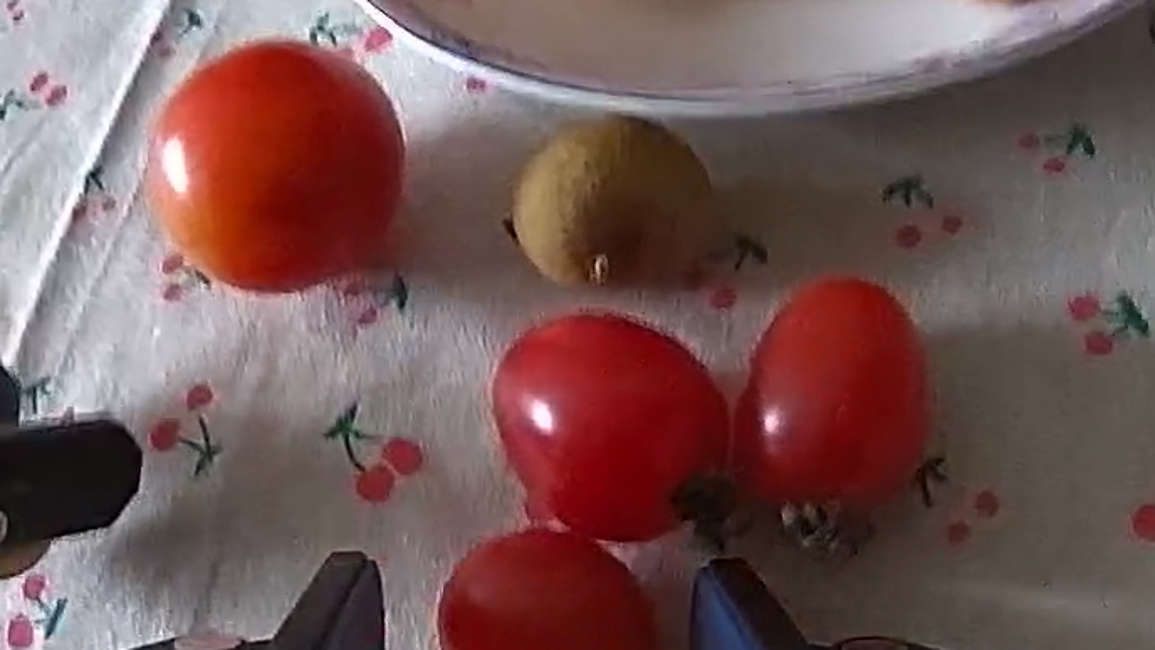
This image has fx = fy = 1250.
Input: Which appears later when sweeping across the photo from left to right, the small red tomato at pixel column 276, row 157 or the large tomato at pixel column 611, row 415?
[A] the large tomato
[B] the small red tomato
Output: A
Input: If a push sent the large tomato at pixel column 611, row 415 sliding toward the small red tomato at pixel column 276, row 157, which direction would it head from the camera's viewpoint, left or right?
[A] left
[B] right
Output: A
